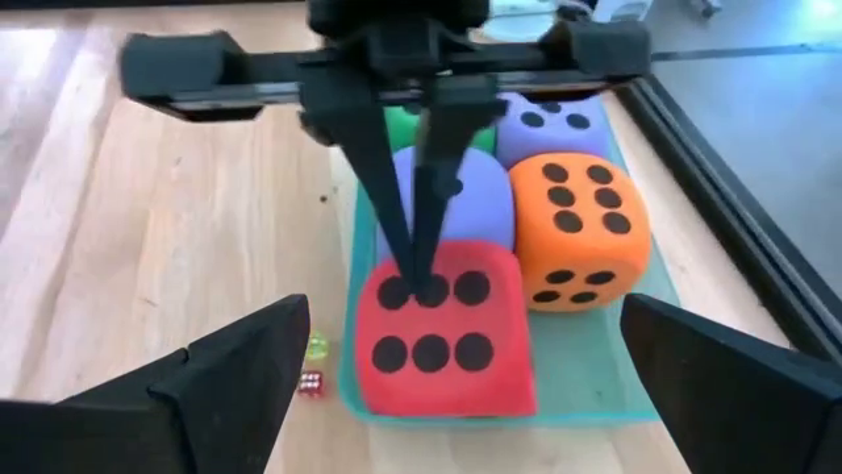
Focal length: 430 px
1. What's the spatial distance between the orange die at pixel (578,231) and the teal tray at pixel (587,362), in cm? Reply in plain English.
From the orange die at pixel (578,231) to the teal tray at pixel (587,362) it is 9.8 cm.
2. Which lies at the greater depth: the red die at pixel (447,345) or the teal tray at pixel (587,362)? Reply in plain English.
Between the teal tray at pixel (587,362) and the red die at pixel (447,345), the one that lies farther from the camera is the teal tray.
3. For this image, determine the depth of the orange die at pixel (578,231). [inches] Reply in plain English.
The camera sees the orange die at pixel (578,231) at a depth of 9.3 in.
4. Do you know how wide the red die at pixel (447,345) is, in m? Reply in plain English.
The red die at pixel (447,345) has a width of 0.077 m.
